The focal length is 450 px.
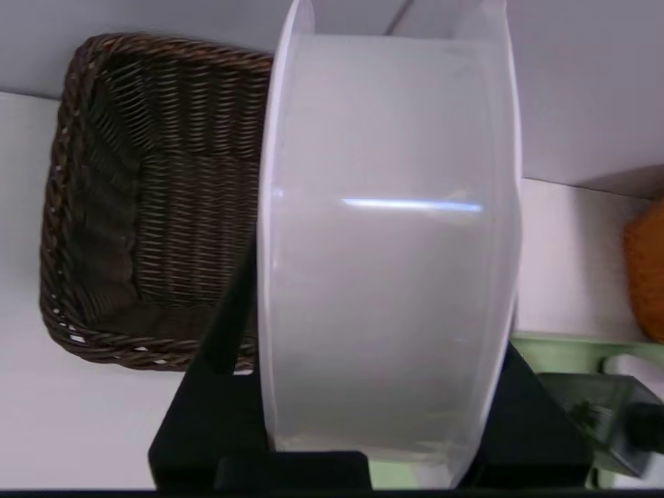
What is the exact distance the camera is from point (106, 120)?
278 millimetres

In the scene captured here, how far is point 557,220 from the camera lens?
489mm

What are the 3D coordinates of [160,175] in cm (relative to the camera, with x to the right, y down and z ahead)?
(-13.8, -5.9, 34.9)

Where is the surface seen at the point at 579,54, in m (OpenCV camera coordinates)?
(0.166, -0.131, 0.311)

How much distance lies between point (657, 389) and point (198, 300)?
0.428m

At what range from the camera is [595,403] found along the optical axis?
0.343 metres

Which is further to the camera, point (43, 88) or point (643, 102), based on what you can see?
point (643, 102)

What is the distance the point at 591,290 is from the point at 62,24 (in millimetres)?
523

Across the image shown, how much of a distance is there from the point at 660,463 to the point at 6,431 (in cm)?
52.9

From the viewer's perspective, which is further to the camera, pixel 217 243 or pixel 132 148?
pixel 217 243

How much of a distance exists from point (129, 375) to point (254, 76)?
231mm

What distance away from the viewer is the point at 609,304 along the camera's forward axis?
48.3cm

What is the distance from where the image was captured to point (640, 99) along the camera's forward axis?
1.175 ft

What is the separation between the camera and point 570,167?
466mm

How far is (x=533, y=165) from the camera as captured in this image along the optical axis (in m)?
0.463

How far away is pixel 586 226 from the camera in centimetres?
50.0

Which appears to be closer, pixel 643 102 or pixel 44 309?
pixel 44 309

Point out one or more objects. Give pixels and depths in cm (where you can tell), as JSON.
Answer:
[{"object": "disc", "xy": [388, 243]}, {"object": "dark basket", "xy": [88, 207], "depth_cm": 25.7}]
